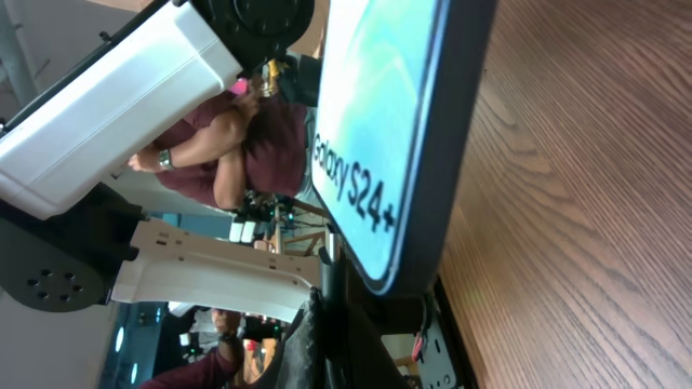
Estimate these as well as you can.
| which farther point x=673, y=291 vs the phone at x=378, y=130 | point x=673, y=291 |
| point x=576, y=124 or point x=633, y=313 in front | point x=633, y=313 |
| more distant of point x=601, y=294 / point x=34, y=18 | point x=34, y=18 |
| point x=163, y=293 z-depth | 30.2 cm |
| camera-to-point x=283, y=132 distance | 108.1 cm |
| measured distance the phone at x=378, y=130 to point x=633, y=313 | 28.9 cm |
